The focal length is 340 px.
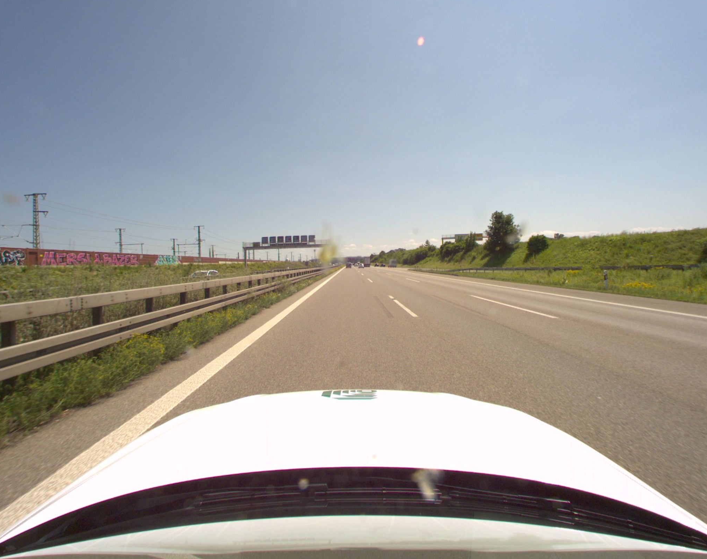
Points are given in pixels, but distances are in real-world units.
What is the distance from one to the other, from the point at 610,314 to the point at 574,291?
860 cm

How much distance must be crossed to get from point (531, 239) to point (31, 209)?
252ft

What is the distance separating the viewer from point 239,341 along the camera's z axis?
676 cm

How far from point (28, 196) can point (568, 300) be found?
225ft

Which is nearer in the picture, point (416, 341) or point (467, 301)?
point (416, 341)

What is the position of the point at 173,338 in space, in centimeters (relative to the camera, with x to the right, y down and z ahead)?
(-318, 102, 594)

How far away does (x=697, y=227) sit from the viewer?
33621 mm

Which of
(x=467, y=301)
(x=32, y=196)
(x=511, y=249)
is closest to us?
(x=467, y=301)

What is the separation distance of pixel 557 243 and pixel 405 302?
4886cm

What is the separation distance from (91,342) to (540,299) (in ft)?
46.9

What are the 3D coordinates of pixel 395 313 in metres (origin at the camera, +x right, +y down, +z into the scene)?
(1.27, 0.99, 10.39)

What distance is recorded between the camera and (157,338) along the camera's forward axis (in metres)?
4.97

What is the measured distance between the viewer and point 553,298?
46.2 feet

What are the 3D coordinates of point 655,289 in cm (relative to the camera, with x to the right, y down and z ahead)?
(1270, 39, 1461)

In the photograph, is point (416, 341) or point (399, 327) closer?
point (416, 341)

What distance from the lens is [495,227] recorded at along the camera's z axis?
62892 millimetres

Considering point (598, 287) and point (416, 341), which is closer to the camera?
point (416, 341)

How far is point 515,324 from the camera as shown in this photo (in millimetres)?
8268

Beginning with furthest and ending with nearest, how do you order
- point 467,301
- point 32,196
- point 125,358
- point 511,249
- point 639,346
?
point 511,249 → point 32,196 → point 467,301 → point 639,346 → point 125,358

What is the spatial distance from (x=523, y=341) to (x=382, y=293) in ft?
34.3

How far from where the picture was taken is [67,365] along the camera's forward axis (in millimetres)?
4007

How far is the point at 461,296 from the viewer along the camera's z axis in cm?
1517

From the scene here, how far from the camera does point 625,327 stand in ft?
25.7
